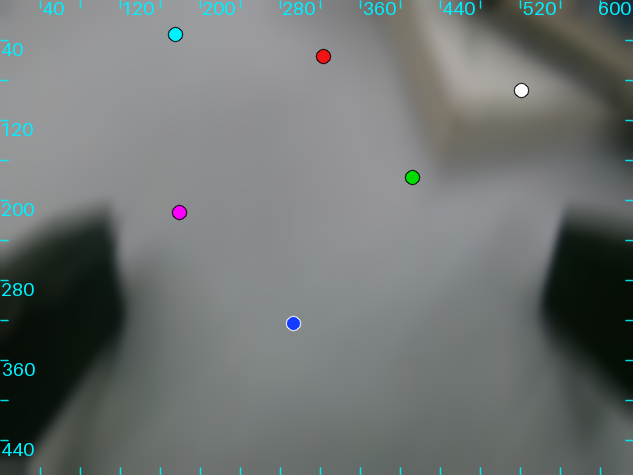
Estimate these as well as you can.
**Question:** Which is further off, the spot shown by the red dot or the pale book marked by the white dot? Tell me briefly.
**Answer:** Probably the spot shown by the red dot.

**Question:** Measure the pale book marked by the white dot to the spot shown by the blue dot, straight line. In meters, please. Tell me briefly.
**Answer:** ~0.073 m

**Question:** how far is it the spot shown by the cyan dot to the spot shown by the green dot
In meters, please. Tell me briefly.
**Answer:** Roughly 0.081 m in a straight line.

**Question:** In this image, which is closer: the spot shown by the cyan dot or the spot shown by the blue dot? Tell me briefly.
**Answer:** The spot shown by the blue dot is the nearer one.

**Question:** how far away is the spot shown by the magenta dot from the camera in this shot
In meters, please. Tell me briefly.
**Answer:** Its depth is about 0.103 m.

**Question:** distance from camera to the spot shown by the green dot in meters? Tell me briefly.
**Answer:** Roughly 0.109 m from the viewpoint.

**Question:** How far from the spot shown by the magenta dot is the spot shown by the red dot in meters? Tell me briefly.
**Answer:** That's roughly 0.062 m.

